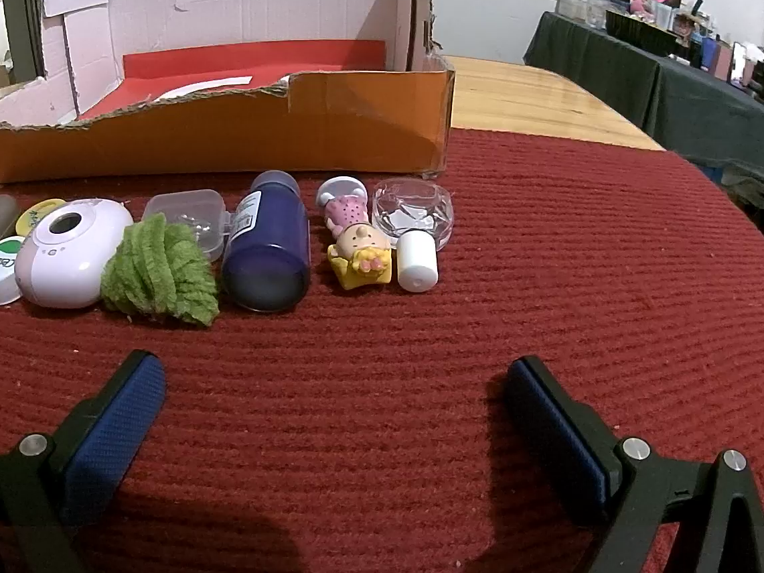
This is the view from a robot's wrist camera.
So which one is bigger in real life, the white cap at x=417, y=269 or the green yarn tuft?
green yarn tuft
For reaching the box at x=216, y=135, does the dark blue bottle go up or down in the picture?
up
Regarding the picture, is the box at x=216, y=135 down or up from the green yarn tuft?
up
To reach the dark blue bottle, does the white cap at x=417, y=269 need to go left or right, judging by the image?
left
